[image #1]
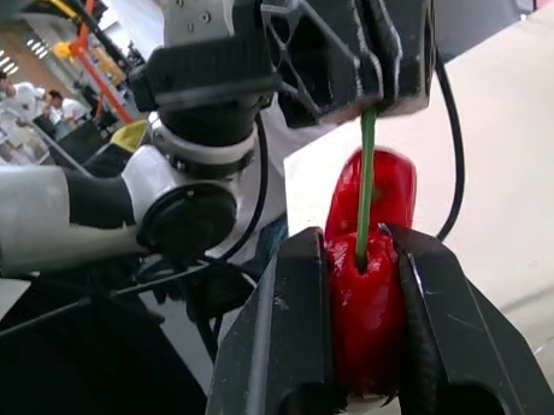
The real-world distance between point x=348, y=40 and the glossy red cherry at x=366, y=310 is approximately 4 centimeters.
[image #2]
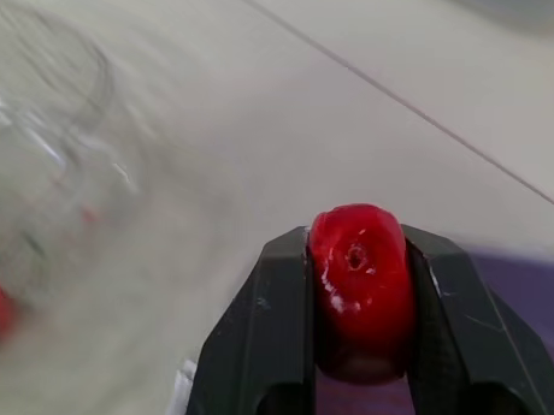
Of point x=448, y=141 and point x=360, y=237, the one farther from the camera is point x=448, y=141.
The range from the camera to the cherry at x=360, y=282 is 7 centimeters.
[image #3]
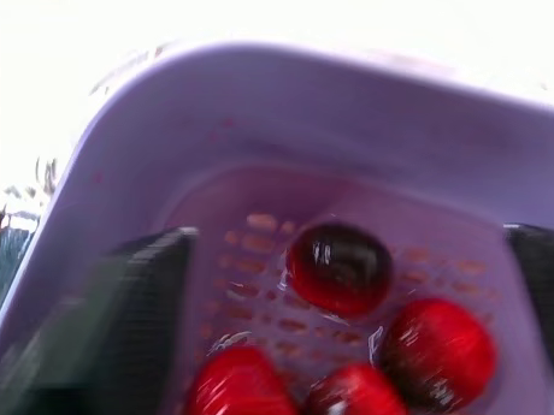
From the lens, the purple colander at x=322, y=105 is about 12 centimeters away.
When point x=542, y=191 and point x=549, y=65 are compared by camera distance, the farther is point x=549, y=65.
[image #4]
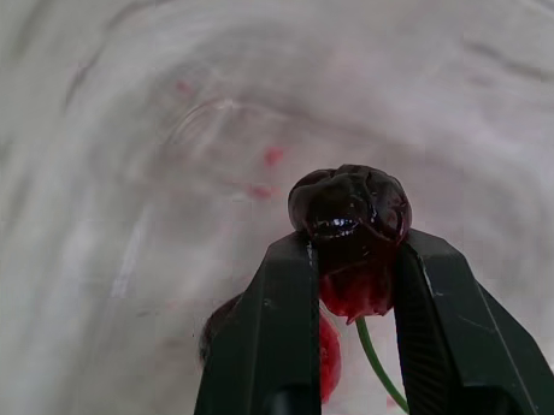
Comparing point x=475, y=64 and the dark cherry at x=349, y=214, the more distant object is point x=475, y=64.
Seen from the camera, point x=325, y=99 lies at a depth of 12 centimeters.
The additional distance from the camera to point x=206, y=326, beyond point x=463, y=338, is 5 centimeters.
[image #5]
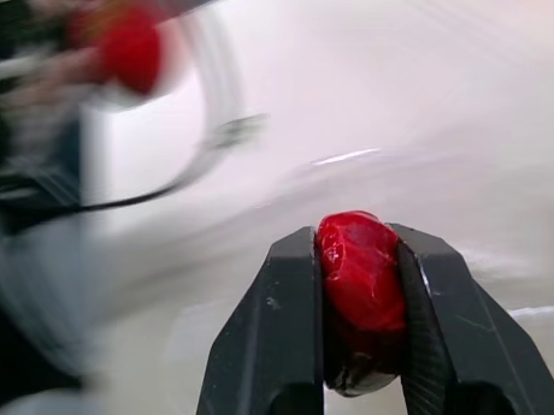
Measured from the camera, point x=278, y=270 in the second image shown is 7 centimeters away.
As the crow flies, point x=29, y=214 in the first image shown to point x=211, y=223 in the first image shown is 11 centimeters.
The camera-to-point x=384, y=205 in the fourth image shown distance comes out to 9 centimeters.
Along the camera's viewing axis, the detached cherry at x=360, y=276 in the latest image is 8 centimeters out.
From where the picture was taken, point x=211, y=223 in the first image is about 31 centimeters away.
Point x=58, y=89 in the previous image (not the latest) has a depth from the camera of 10 centimeters.
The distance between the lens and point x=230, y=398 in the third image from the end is 12 centimeters.
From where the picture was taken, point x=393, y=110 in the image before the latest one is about 12 centimeters away.
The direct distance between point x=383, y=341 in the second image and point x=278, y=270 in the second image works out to 2 centimeters.
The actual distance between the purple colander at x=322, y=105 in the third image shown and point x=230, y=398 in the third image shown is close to 8 centimeters.
